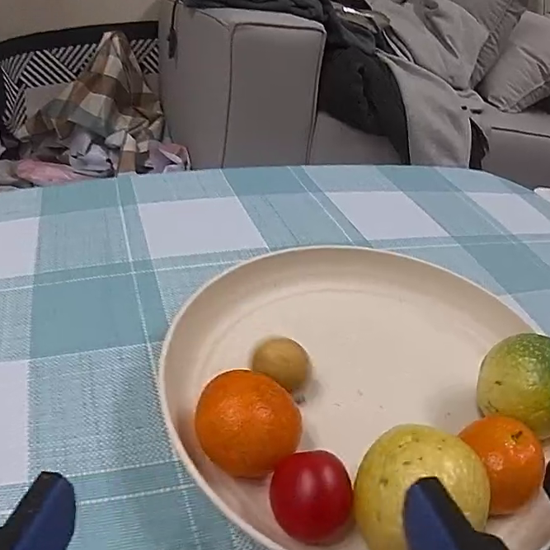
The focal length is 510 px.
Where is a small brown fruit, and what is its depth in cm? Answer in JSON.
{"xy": [281, 361], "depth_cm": 21.3}
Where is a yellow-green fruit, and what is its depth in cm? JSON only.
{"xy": [398, 462], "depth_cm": 15.0}
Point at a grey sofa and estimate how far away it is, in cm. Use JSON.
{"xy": [516, 142], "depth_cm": 105.8}
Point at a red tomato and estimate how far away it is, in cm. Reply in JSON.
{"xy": [310, 495], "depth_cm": 15.9}
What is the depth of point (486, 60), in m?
1.114
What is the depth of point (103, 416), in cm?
21.5
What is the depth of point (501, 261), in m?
0.341
